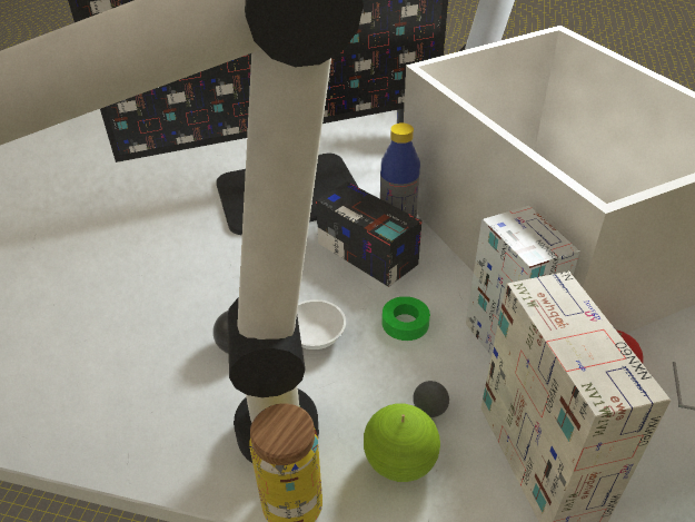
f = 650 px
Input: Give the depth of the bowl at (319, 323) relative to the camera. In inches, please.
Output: 33.1 inches
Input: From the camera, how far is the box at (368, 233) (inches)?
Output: 34.1 inches
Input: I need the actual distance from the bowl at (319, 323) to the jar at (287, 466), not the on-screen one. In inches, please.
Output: 11.7 inches
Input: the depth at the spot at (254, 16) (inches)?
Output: 14.9 inches
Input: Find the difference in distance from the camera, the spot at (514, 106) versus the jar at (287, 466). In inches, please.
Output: 18.6 inches
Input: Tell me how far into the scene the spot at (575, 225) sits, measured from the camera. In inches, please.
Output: 27.4 inches
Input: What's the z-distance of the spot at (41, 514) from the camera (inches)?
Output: 55.0 inches
